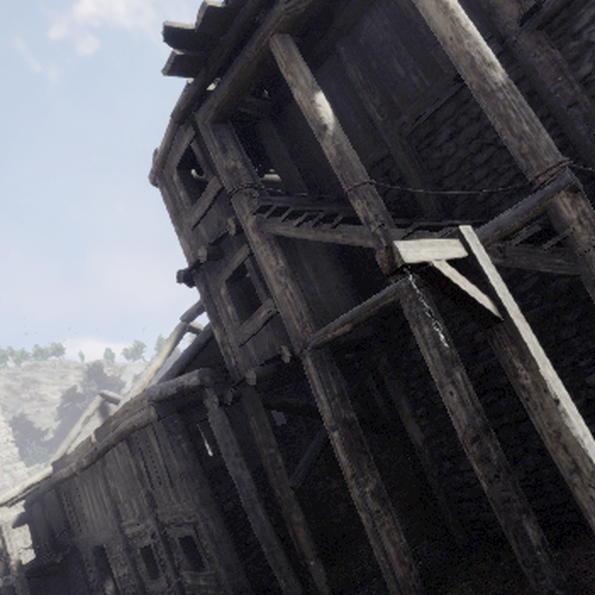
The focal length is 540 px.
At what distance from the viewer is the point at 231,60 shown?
11.0 metres

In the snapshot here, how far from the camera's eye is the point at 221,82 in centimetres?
1049

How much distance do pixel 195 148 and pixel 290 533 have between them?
8.13m

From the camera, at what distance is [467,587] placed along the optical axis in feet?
28.9

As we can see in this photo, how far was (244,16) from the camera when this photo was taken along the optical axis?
382 inches

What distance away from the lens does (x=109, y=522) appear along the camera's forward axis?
16.1 metres

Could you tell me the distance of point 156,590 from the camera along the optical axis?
1404 cm

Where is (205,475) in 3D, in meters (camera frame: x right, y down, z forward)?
(-2.26, 4.38, 12.73)

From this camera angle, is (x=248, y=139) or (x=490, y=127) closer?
(x=490, y=127)

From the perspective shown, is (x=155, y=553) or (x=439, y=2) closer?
(x=439, y=2)

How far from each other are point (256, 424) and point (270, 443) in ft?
1.56

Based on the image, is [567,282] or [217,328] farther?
[217,328]

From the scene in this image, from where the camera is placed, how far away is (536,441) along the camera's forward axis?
30.7 ft

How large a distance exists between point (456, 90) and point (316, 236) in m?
3.42

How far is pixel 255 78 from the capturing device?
1022 cm

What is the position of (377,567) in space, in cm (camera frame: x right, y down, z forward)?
(172, 591, 1140)

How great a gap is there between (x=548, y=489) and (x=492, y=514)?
1.17m

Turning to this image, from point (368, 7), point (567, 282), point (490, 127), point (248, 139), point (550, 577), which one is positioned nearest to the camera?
point (550, 577)

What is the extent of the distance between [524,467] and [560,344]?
2.27 meters

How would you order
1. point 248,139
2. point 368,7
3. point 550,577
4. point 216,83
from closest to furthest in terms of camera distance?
point 550,577 → point 368,7 → point 216,83 → point 248,139

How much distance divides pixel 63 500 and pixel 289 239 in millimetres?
14494

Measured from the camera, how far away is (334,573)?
11.9 m

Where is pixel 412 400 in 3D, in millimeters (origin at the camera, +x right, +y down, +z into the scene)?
(2276, 2121, 10892)
